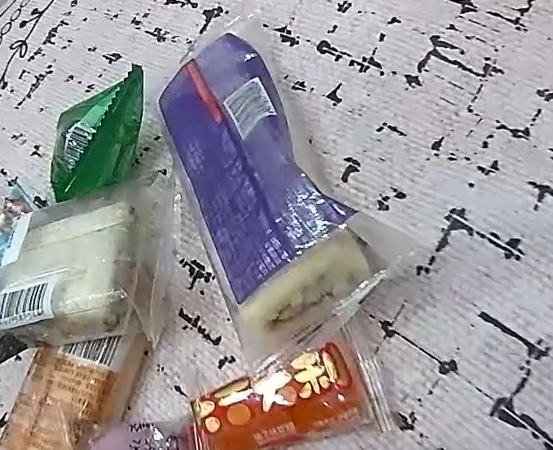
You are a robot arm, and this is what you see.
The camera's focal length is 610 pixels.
depth of the orange packet at (x=284, y=406)
A. 16.6 cm B. 4.3 cm C. 8.4 cm
Answer:
A
Could you work out the distance between the long purple bar at (x=244, y=174) and the barcode at (x=26, y=302)?
A. 14.6 cm B. 8.4 cm C. 44.5 cm D. 25.5 cm
Answer:
B
Distance from camera: which is greater, the dark green packet at (x=97, y=141) or the surface at (x=194, y=438)?
A. the surface at (x=194, y=438) B. the dark green packet at (x=97, y=141)
Answer:
B
Tell me how far into the scene the barcode at (x=26, y=302) sits, measured from the camera.
A. 19.0 cm B. 8.0 cm C. 12.3 cm
Answer:
A
For this image, determine the depth of the long purple bar at (x=244, y=174).
A. 18.4 cm B. 9.2 cm C. 4.6 cm
Answer:
A
Does the gap between the lens and the surface at (x=451, y=334) exceed 40 cm?
A. Yes B. No
Answer:
B
Find the real distance, not the image one, between the orange packet at (x=284, y=406) and the surface at (x=83, y=191).
A. 10.9 cm B. 2.5 cm C. 5.2 cm D. 1.2 cm
Answer:
A
Distance, the dark green packet at (x=97, y=141) to the cracker pack at (x=66, y=419)?
A. 9.8 cm B. 25.1 cm C. 40.2 cm D. 15.7 cm
Answer:
A
